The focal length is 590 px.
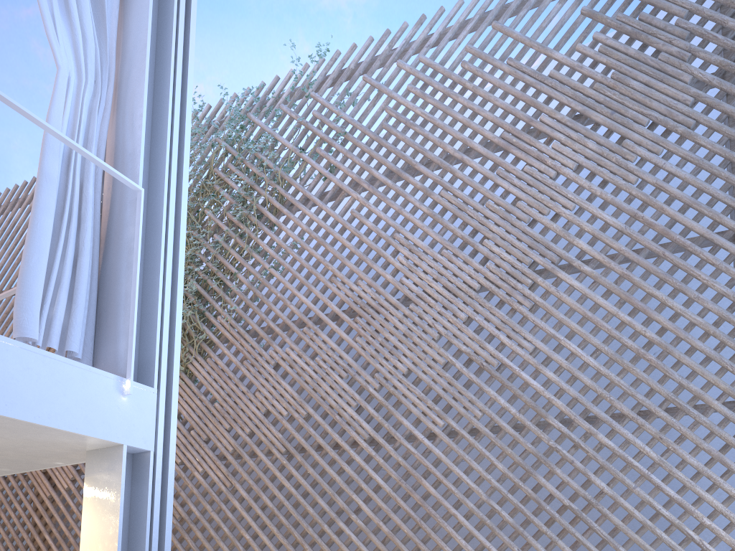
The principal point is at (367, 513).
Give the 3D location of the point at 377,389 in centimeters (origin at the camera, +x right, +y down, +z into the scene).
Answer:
(5, -67, 320)

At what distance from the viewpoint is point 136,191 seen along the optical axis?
1.49 meters

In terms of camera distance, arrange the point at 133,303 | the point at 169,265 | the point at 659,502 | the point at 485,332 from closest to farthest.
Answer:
the point at 133,303 → the point at 169,265 → the point at 659,502 → the point at 485,332

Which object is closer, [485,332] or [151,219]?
[151,219]

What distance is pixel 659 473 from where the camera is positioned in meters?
3.55

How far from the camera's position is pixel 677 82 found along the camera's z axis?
8.90 ft

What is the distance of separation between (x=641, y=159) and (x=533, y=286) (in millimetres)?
735

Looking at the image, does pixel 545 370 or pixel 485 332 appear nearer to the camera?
pixel 545 370

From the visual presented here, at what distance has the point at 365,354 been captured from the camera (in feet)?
10.6

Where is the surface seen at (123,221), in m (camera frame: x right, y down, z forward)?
(-0.64, -0.76, 1.54)

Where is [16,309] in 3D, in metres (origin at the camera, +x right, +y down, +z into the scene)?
(-0.80, -0.46, 1.35)

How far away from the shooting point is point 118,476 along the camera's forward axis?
1433 millimetres

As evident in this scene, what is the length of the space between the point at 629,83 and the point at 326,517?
3.27 metres

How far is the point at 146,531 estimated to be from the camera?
1.48 meters

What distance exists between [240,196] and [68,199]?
2.60 metres

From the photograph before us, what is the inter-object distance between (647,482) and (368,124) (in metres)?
2.70

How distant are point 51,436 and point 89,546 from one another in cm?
28

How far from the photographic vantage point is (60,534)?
13.5 ft

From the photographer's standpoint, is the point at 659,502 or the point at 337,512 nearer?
the point at 337,512

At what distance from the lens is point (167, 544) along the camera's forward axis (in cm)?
153

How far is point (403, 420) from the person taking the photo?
122 inches

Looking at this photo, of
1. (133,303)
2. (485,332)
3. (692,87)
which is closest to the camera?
(133,303)

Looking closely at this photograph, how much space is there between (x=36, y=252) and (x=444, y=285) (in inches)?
85.2
